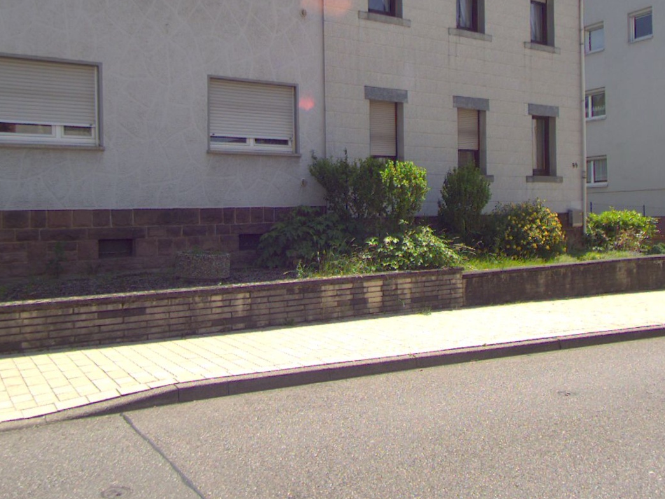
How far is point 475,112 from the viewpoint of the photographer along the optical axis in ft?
47.8

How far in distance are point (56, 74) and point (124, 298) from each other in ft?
14.7

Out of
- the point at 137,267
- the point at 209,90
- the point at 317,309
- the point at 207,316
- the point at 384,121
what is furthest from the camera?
the point at 384,121

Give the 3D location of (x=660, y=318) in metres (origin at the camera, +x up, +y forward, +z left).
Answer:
(-0.83, 8.40, -4.16)

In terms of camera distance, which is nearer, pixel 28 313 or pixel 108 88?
pixel 28 313

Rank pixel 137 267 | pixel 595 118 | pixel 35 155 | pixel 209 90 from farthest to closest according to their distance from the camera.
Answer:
1. pixel 595 118
2. pixel 209 90
3. pixel 137 267
4. pixel 35 155

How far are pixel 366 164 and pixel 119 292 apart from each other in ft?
16.7

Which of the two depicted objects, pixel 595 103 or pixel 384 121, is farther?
pixel 595 103

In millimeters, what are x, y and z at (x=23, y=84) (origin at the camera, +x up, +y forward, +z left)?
(2354, 8892, 4591)

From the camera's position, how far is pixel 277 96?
37.7ft

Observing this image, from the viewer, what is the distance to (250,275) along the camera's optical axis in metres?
8.66

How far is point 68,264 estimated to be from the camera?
932cm

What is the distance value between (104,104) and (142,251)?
2.32 m

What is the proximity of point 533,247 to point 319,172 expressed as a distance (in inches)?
165

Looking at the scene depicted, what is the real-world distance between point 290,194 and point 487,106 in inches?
222

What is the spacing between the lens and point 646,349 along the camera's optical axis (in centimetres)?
713

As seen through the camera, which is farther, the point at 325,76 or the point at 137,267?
the point at 325,76

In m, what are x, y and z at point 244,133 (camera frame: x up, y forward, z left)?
(2.01, 11.09, 1.60)

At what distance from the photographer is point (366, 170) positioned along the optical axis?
10.5m

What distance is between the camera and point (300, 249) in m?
10.0

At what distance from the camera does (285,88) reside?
11.6 meters

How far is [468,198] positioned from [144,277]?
6.60 metres

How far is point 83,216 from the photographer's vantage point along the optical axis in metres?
9.38
